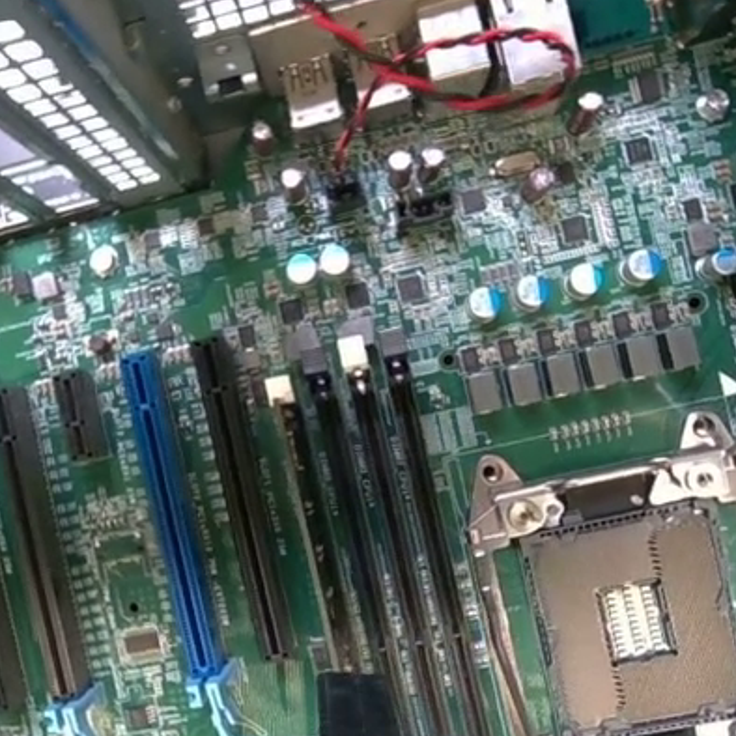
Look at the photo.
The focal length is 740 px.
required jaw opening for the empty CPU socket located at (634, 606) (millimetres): 48
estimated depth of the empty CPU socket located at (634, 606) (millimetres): 196
